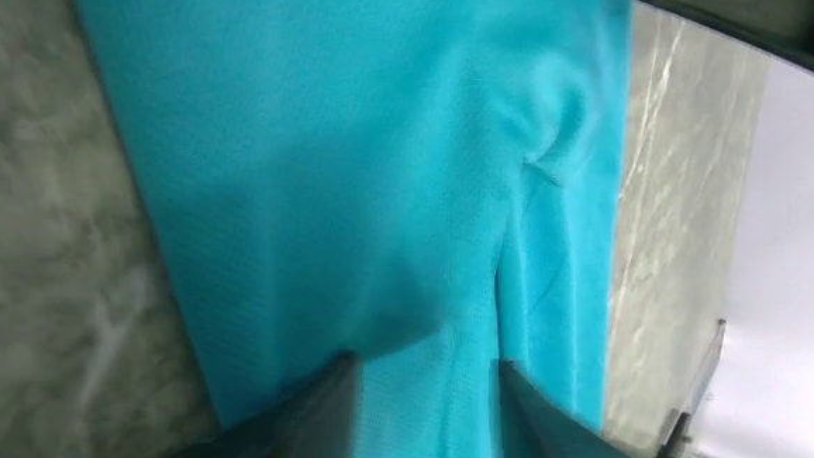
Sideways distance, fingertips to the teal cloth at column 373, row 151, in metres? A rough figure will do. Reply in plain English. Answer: The left/right gap between the gripper fingers and the teal cloth at column 373, row 151 measures 0.01 m left.
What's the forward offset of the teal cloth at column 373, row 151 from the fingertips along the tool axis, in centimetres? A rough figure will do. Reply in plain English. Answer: The axial distance from the jaws to the teal cloth at column 373, row 151 is 3 cm.
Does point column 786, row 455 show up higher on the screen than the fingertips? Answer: No.
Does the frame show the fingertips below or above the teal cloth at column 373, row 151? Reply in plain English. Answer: The fingertips appear below the teal cloth at column 373, row 151 in the frame.
